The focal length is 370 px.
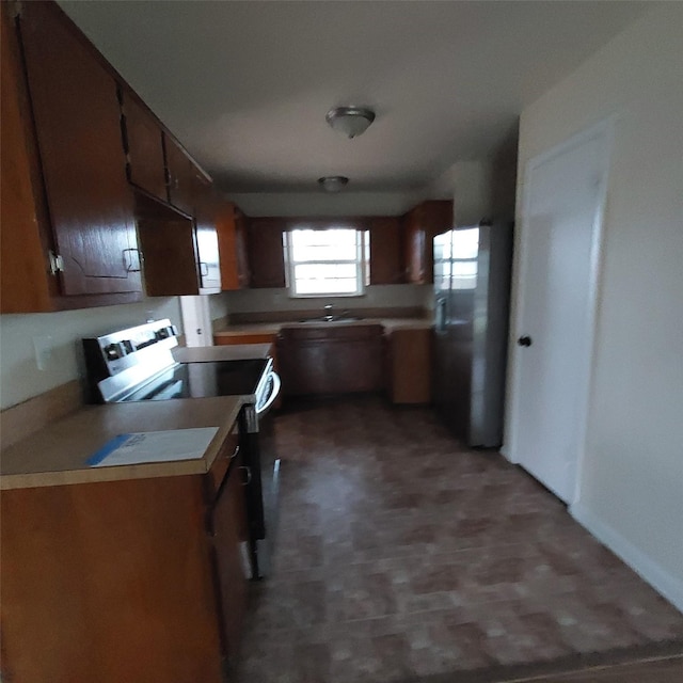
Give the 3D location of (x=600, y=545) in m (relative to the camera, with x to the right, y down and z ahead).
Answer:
(1.31, 1.03, 1.84)

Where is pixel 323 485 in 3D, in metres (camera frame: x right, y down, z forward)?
(-0.12, 0.98, 2.50)

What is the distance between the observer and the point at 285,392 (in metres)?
4.15

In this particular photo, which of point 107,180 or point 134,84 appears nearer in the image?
point 107,180

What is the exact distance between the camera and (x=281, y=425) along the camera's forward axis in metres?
3.56

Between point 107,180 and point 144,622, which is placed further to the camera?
point 107,180

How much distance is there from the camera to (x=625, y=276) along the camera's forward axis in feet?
5.52

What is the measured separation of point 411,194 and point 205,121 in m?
2.80

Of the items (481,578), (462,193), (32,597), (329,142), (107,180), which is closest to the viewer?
(32,597)

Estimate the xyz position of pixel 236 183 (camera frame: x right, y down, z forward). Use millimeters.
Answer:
(-1100, -1659, 3824)

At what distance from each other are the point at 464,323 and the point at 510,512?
137 cm

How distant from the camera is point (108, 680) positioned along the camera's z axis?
111 centimetres

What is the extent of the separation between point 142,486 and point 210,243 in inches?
78.3

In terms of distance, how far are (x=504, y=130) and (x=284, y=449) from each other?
2.99m

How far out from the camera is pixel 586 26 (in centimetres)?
157

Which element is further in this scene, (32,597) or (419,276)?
(419,276)

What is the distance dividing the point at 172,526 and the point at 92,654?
1.61 ft

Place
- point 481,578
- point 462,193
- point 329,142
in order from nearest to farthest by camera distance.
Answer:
point 481,578 < point 329,142 < point 462,193

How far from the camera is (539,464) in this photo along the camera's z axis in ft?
7.93

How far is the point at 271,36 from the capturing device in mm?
1549

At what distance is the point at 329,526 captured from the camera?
2068 mm

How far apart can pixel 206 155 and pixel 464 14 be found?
7.17 feet

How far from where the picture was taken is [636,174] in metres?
1.61
